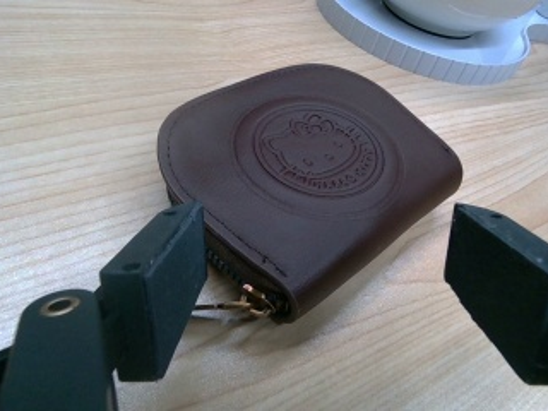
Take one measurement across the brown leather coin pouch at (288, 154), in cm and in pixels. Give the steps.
True size ≈ 8.5 cm
Endpoints: (233, 86), (372, 256)
Apparent size = √((372 - 233)² + (256 - 86)²) = 220 px
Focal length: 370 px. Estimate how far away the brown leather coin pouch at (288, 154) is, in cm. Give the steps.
Distance from the camera = focal length · true size / apparent size = 370 · 8.5 / 220 = 14.3 cm
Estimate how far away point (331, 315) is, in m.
0.128
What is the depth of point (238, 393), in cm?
10.7
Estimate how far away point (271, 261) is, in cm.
10.8
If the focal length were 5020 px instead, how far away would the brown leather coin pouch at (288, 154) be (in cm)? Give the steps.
Distance from the camera = focal length · true size / apparent size = 5020 · 8.5 / 220 = 194.0 cm
